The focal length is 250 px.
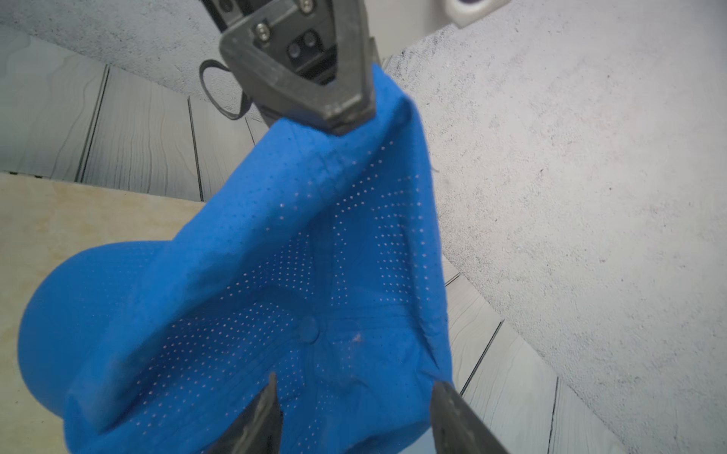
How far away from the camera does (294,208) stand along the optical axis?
8.6 cm

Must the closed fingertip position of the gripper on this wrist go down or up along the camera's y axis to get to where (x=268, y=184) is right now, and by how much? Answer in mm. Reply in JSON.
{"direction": "up", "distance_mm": 68}

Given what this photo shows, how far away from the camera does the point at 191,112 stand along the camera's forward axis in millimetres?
571

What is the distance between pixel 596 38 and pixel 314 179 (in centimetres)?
62.7

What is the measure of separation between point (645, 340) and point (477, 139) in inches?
16.80

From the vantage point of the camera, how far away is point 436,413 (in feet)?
0.284

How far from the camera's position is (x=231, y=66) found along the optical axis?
10.7cm

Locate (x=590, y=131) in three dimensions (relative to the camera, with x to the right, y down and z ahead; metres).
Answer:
(0.400, -0.178, 0.438)

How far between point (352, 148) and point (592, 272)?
536 mm

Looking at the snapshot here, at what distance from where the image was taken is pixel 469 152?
0.574 metres

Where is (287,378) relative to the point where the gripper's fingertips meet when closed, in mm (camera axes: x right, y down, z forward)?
(-43, 26, 58)

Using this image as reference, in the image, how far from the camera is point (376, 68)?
0.285 ft

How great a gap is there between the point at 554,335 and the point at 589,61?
45.2 centimetres

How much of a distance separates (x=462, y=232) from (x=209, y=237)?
0.579 meters

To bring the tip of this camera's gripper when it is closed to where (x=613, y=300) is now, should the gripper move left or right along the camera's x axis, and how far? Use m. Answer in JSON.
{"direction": "right", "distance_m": 0.412}

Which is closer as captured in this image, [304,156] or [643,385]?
[304,156]

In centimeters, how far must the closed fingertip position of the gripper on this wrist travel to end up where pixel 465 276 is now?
53.8

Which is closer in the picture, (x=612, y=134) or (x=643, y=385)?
(x=643, y=385)

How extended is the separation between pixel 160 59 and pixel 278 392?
63.8cm

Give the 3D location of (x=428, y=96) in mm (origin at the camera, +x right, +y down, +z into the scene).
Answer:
(176, -343, 642)

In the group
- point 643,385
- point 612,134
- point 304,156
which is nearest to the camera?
point 304,156

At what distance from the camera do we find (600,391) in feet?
1.351

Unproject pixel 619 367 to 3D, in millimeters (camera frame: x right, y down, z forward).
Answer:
(411, 183, 398)

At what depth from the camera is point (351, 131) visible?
7.9cm

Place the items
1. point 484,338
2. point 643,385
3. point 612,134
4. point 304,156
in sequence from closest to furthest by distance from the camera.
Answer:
point 304,156 < point 643,385 < point 612,134 < point 484,338

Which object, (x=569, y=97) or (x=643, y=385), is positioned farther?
(x=569, y=97)

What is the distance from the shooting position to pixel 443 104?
2.016 ft
